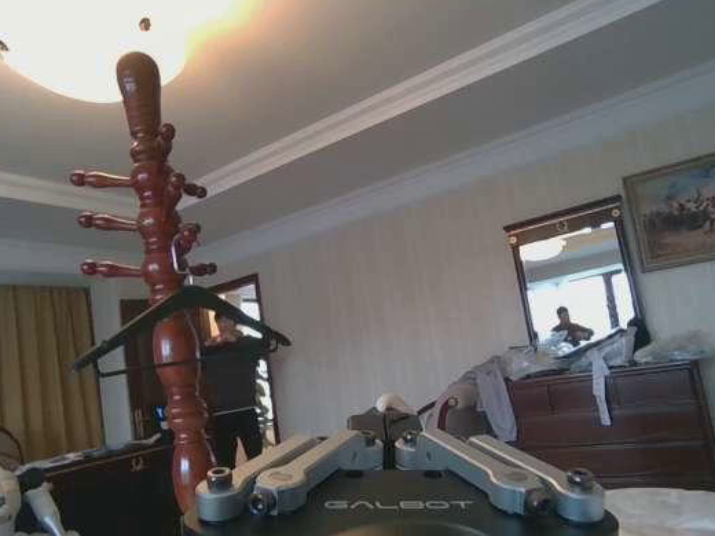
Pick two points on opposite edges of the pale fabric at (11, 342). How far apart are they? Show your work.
True size ≈ 129.0 cm
Opposite edges: (11, 286), (11, 430)
Size in the image = 430 − 286 = 144 px
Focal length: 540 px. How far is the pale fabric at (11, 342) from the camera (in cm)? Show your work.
Distance from the camera = focal length × true size ÷ size in the image = 540 × 129.0 ÷ 144 = 483.8 cm
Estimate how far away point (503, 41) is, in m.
2.714
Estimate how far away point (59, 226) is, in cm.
408.9
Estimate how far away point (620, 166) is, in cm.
333.5
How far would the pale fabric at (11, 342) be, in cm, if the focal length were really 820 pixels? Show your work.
Distance from the camera = focal length × true size ÷ size in the image = 820 × 129.0 ÷ 144 = 734.6 cm
